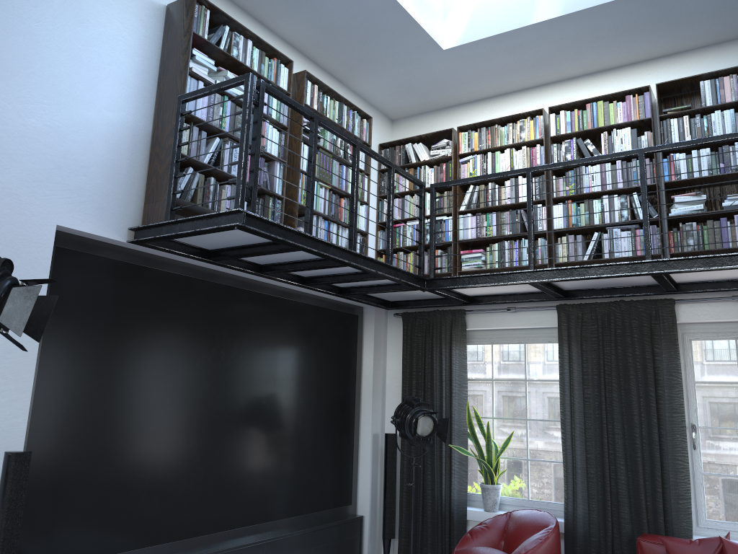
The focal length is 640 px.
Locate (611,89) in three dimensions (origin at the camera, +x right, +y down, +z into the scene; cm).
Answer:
(220, -147, 579)

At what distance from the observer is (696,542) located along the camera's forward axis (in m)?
4.29

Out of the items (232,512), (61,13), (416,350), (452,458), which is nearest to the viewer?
(61,13)

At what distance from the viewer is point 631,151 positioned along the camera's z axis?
15.2ft

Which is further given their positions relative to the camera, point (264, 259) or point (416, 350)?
point (416, 350)

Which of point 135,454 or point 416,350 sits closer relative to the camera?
point 135,454

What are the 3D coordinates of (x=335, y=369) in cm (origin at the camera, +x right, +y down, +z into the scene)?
(-31, 109, 590)

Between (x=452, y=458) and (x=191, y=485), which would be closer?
(x=191, y=485)

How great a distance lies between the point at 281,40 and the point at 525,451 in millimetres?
4188

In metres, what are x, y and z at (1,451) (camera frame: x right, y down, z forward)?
(-1.86, 1.01, 3.23)

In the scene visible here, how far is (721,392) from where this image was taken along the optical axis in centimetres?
496

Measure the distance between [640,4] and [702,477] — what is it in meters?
3.65

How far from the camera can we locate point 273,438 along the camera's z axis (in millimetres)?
5109

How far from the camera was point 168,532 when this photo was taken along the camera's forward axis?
13.7 ft

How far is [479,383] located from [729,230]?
8.21ft

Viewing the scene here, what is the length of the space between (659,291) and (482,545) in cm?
248

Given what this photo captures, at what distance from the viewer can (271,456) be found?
507cm

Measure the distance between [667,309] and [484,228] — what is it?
1.68 meters

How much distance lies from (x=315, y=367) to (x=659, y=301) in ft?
9.56

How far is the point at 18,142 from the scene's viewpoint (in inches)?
136

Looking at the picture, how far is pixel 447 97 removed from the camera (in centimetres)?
646

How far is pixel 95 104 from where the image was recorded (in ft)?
12.7

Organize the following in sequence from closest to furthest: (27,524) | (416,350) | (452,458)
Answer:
1. (27,524)
2. (452,458)
3. (416,350)
